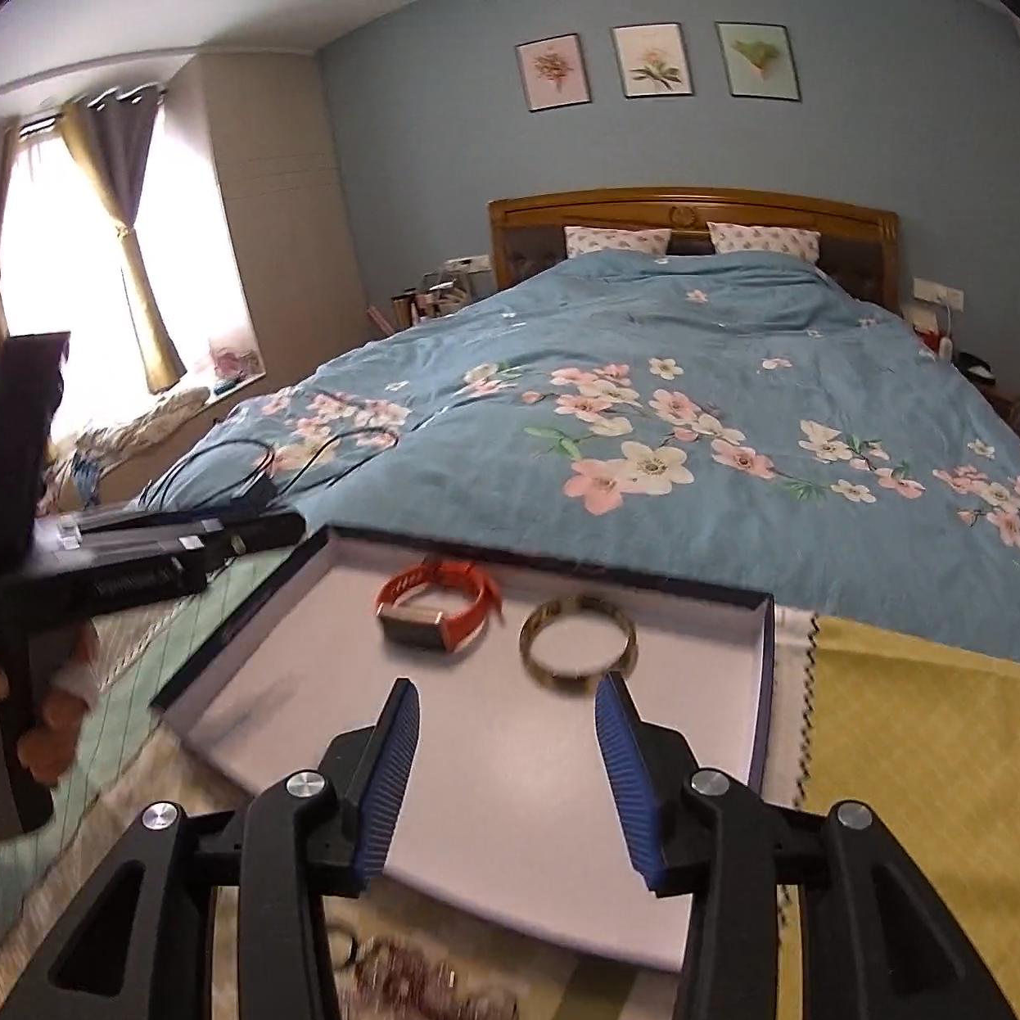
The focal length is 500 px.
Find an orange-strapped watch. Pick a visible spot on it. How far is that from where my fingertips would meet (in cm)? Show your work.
Where the fingertips would meet: pixel (508, 705), depth ≈ 12.9 cm
Orange-strapped watch: pixel (412, 626), depth ≈ 27.0 cm
Ahead = object depth - fingertip depth = 27.0 - 12.9 = 14.1 cm
Right of the fingertips ≈ -5.1 cm
Down from the fingertips ≈ -0.4 cm
Straight-line distance = √(ahead² + right² + down²) = √(14.1² + (-5.1)² + (-0.4)²) = 15.0 cm
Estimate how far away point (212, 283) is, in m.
1.939
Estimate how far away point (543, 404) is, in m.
0.638
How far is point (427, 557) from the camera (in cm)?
32.1
